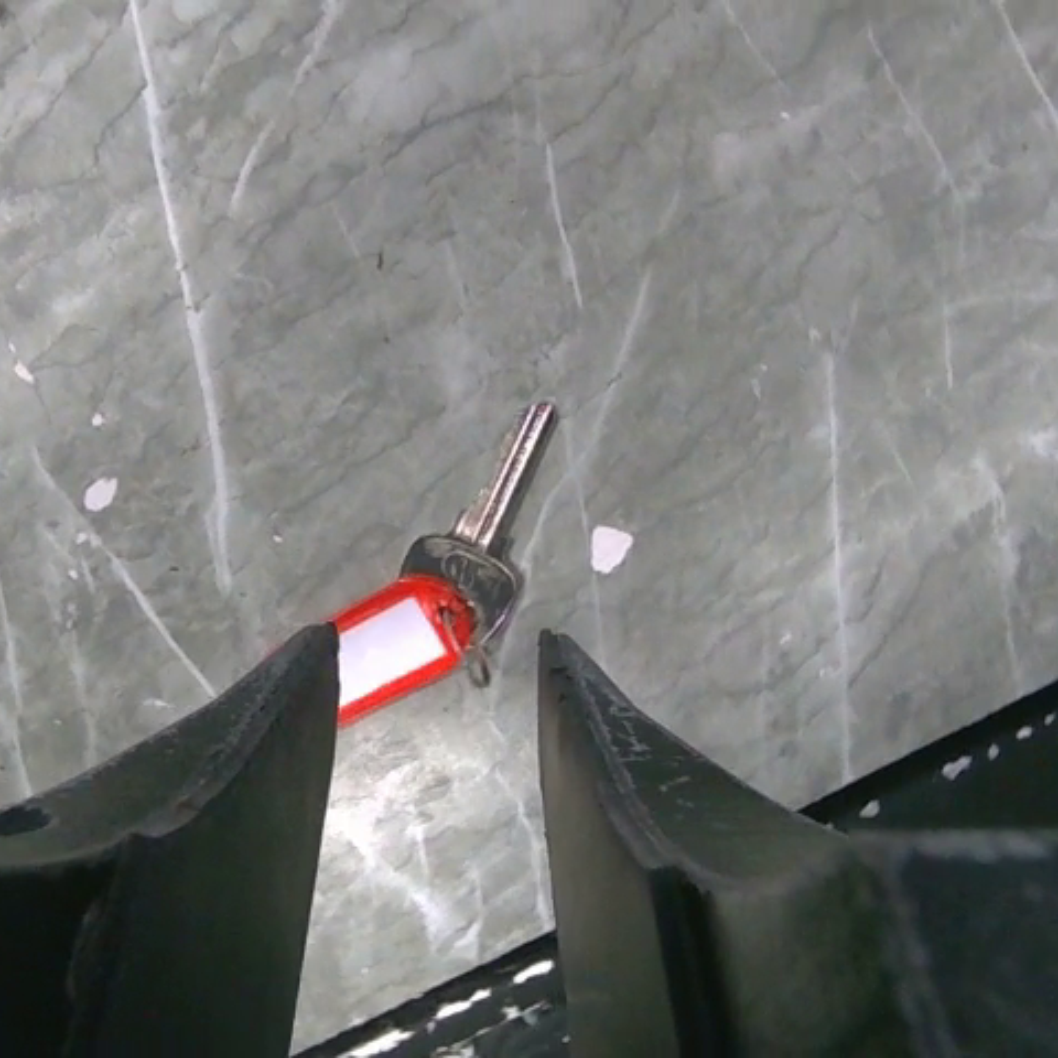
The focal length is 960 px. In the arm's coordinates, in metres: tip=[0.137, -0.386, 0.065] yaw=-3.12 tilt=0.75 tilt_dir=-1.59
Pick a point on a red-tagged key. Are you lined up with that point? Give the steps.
Red-tagged key: at (417, 629)
Where the gripper would land if it went straight down: (438, 585)
Gap right in the picture: about -0.004 m
Gap up in the picture: about -0.010 m
Picture right, in the arm's axes = (cos(yaw), sin(yaw)) = (cos(-3.12), sin(-3.12)) = (-1.000, -0.022)
Picture up, in the arm's axes = (-sin(yaw), cos(yaw)) = (0.022, -1.000)
Move = gap right * picture right + gap up * picture up = -0.004 * (-1.000, -0.022) + (-0.010) * (0.022, -1.000) = (0.004, 0.010) m
Goal = tip + move = (0.137, -0.386) + (0.004, 0.010) = (0.141, -0.376) m
Length of the move = sqrt(0.004^2 + 0.010^2) = 0.011 m
Lined up (within 0.02 m)? 0.011 < 0.02, so yes
